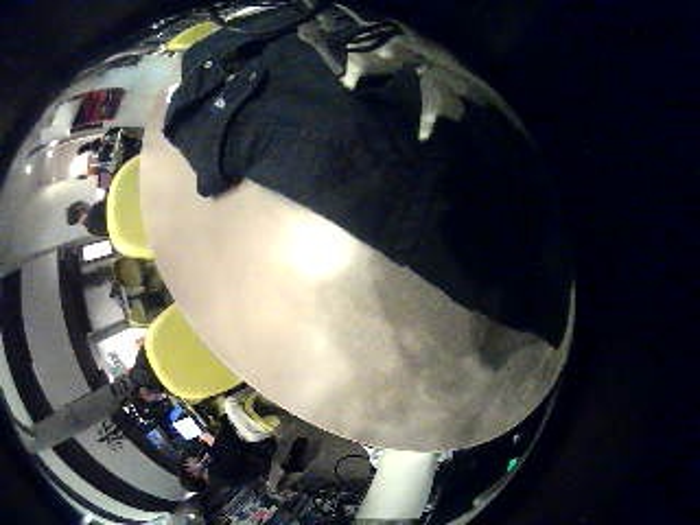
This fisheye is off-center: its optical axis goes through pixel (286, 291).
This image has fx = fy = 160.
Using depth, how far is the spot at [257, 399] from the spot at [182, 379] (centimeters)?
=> approx. 88.8 centimeters
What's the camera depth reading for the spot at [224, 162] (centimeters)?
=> approx. 8.1 centimeters
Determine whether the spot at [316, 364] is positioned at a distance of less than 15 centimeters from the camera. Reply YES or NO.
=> YES
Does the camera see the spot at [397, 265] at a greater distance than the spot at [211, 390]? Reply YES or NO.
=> NO
